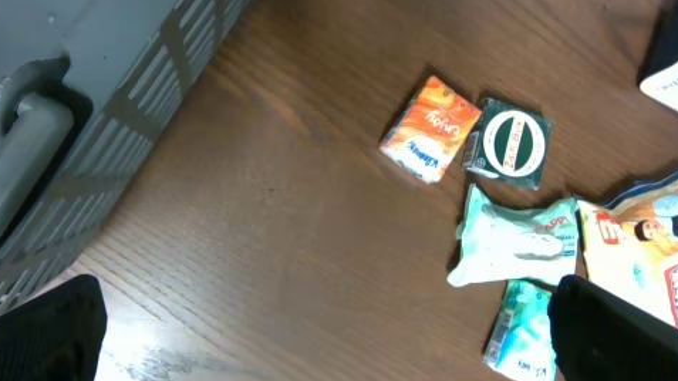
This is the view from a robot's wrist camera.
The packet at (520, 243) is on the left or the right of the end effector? Easy: right.
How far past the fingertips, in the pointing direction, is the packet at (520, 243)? Close to 22.3 centimetres.
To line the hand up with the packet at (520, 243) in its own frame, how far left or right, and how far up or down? The gripper should go 15.7 centimetres to the right and 16.3 centimetres down.
